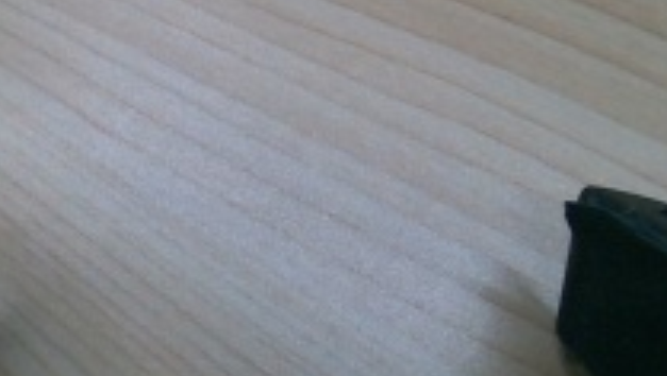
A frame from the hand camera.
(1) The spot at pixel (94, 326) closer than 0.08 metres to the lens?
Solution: no
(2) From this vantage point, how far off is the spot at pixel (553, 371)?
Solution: around 0.106 metres
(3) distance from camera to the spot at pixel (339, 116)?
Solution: around 0.120 metres
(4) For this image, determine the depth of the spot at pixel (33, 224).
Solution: around 0.102 metres
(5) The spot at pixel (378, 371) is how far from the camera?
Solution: around 0.101 metres
